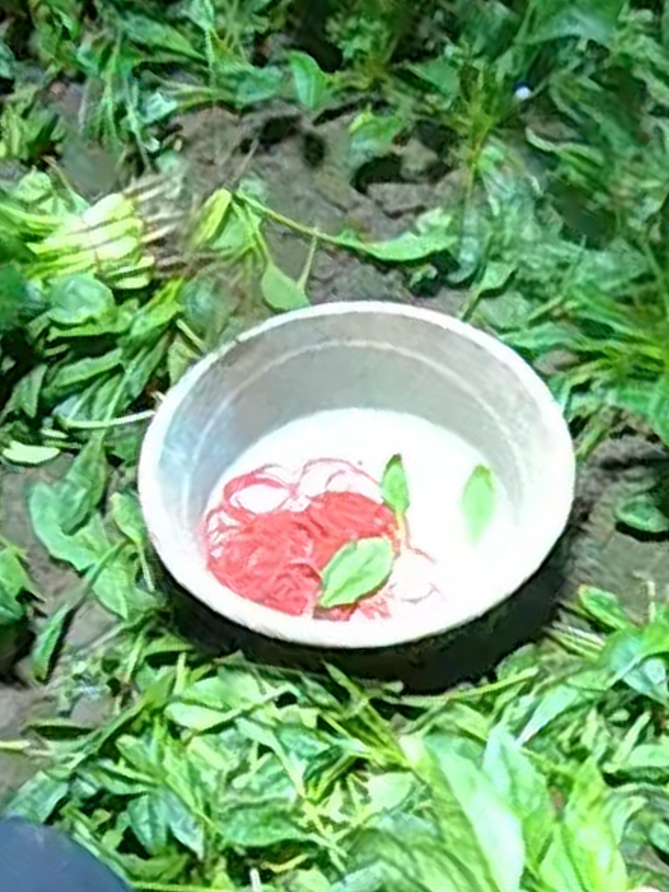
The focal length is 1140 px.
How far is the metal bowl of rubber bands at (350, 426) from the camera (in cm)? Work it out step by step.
Endpoints: (137, 478), (576, 478)
True size ≈ 32.1 cm
Apparent size = 576 - 137 = 439 px
Depth = focal length * true size / apparent size = 1140 * 32.1 / 439 = 83.4 cm
